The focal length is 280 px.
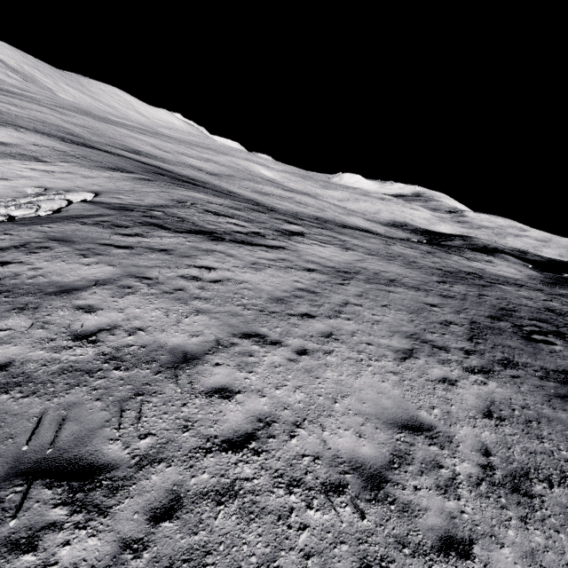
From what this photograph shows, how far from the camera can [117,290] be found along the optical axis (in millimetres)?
7711

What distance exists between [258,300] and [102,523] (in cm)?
628

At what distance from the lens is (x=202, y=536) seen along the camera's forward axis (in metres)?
3.41

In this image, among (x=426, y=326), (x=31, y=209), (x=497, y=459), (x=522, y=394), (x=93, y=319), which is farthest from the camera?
(x=31, y=209)

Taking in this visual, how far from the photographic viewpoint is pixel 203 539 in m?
3.39

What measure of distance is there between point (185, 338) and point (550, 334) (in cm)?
1506

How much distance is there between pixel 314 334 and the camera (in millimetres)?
7938

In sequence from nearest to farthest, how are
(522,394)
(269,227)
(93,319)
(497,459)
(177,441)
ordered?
(177,441)
(497,459)
(93,319)
(522,394)
(269,227)

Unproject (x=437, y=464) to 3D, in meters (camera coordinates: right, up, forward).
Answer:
(2.74, -3.22, 5.06)

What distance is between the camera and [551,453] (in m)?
5.85

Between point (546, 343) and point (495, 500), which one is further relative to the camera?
point (546, 343)

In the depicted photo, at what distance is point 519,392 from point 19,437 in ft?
35.1

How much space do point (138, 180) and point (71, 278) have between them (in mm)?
18612

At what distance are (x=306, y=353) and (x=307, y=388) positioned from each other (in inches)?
45.1

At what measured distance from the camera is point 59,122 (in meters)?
61.4

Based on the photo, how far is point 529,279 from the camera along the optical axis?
32312mm

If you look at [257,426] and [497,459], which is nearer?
[257,426]

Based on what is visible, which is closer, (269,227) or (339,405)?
(339,405)

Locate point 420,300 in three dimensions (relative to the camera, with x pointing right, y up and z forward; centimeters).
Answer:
(622, -75, 1296)

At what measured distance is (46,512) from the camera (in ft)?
10.7

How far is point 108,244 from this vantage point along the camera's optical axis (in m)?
10.6

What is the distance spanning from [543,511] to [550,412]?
3.38 m

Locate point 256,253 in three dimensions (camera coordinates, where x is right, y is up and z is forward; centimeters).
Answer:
(-129, 142, 1315)
